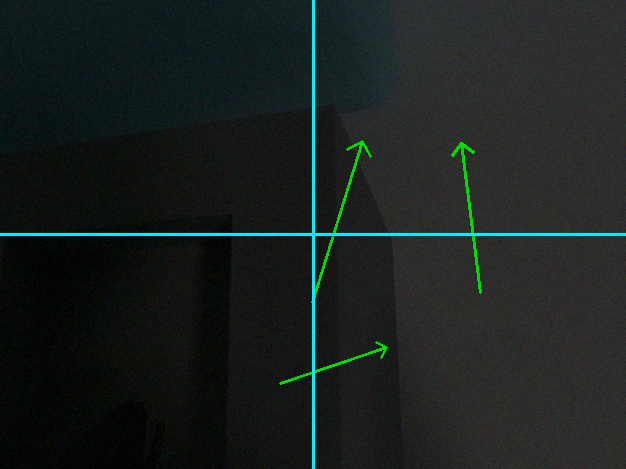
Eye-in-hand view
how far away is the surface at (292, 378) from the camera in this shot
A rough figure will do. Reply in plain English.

It's roughly 10 centimeters from the lens.

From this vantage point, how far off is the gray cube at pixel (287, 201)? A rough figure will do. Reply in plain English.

Its depth is about 11 centimeters.

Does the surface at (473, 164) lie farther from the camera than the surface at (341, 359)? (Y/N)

Y

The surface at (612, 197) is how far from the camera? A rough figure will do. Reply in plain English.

Close to 18 centimeters.

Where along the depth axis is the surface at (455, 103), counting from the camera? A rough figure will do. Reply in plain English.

Roughly 20 centimeters from the viewpoint.

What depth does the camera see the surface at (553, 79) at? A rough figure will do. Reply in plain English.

The surface at (553, 79) sits about 20 centimeters away.

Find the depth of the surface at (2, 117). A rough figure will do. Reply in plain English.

It's 20 centimeters away.

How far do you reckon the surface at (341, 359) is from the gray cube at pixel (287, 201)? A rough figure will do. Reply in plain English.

3 centimeters

